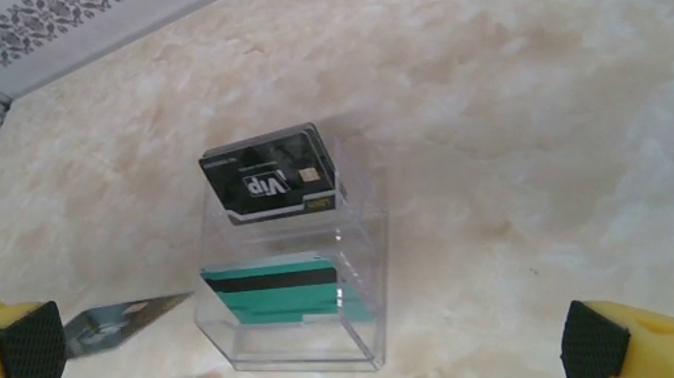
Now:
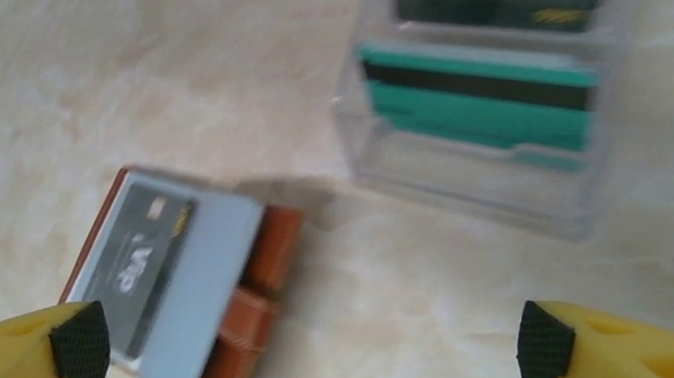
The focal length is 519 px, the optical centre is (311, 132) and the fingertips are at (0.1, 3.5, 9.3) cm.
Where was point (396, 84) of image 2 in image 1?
[231, 291]
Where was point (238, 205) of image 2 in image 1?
out of view
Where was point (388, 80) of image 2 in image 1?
[225, 290]
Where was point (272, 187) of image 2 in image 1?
out of view
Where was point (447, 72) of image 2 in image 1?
[253, 274]
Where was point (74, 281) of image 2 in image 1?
out of view
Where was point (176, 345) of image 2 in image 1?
out of view
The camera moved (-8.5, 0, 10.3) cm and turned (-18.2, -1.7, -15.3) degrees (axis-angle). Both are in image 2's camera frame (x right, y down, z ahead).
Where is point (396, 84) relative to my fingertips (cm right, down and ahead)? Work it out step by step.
In image 1: (231, 291)
Lens distortion: small
Without the rotation = (231, 291) rotated by (18.2, 1.7, 15.3) degrees = (233, 100)
Disparity in x = 233 - 396 = -163 px
Pixels from centre = 233 - 311 = -78 px
Depth = (focal length · move right - pixels from centre · move ahead) / disparity = (519 · (-8.5) - (-78) · 10.3) / (-163) = (-4411.5 - (-803.4)) / (-163) = -3608.1 / (-163) = 22.1 cm
Right of the camera = (x - centre x) · depth / focal length = (396 - 311) · 22.1 / 519 = 3.6 cm
Down from the camera = (y - centre y) · depth / focal length = (84 - 132) · 22.1 / 519 = -2.0 cm
From the fingertips = (right, down, depth) - fingertips = (3.6, -2.0, 22.1) - (0.1, 3.5, 9.3) = (3.5, -5.5, 12.8) cm
Between the fingers? no
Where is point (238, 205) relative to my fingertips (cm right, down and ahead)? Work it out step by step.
In image 1: out of view, so can't triangulate
Estimated depth ≈ 24.5 cm
Right of the camera = (x - centre x) · depth / focal length = (238 - 311) · 24.5 / 519 = -3.4 cm
Down from the camera = (y - centre y) · depth / focal length = (205 - 132) · 24.5 / 519 = 3.4 cm
From the fingertips = (right, down, depth) - fingertips = (-3.4, 3.4, 24.5) - (0.1, 3.5, 9.3) = (-3.5, -0.1, 15.2) cm
Between the fingers? no
